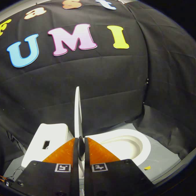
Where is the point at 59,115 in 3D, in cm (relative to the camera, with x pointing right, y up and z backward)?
(-39.1, -20.3, -87.5)

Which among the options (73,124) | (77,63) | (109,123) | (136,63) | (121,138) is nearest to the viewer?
(121,138)

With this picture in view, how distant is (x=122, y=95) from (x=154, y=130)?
811 millimetres

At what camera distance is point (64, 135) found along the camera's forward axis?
0.44 metres

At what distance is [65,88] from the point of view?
2.533ft

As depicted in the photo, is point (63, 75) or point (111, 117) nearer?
point (63, 75)

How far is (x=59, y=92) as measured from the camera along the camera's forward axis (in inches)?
30.26

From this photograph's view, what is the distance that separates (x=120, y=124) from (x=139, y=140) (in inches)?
37.90

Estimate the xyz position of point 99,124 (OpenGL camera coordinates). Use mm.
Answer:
(20, -368, -1095)

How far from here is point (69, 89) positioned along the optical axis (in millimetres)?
786

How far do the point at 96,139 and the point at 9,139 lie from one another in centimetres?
141.0

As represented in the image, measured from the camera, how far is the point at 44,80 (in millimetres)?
685

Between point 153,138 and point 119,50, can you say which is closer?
point 119,50

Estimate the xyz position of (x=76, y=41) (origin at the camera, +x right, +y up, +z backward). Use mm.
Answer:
(-156, 536, -613)

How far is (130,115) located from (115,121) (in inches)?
8.80

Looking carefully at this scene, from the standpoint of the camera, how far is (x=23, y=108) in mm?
724

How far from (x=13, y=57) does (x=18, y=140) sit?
133.8 cm

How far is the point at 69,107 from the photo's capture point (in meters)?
0.87

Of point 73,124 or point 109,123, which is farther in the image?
point 109,123

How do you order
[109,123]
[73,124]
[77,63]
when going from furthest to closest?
[109,123]
[73,124]
[77,63]

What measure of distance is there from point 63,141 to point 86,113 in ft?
1.86

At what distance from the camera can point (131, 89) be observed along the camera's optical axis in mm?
971

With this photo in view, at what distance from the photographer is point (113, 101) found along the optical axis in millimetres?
978
